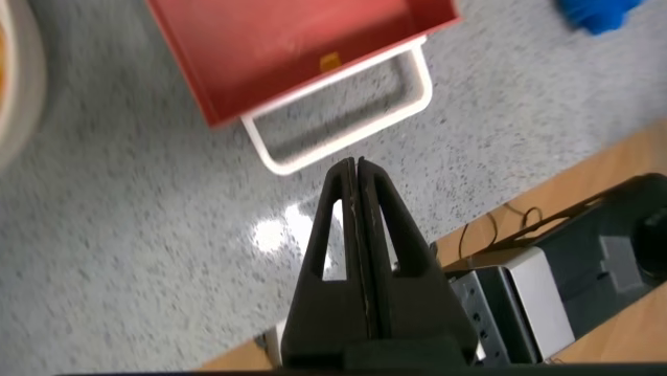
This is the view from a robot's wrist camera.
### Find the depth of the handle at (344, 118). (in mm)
295 millimeters.

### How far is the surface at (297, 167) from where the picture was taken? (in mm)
I'd say 258 millimeters.

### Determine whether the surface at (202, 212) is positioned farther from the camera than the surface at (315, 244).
Yes.

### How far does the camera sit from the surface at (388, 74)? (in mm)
It's roughly 298 millimeters from the lens.

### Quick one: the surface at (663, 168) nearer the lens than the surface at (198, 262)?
No.

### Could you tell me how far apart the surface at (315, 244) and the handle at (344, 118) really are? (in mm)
My estimate is 215 millimeters.

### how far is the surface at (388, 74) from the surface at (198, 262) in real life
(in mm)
They're about 230 millimeters apart.

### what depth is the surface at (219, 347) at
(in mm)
Approximately 299 millimeters.

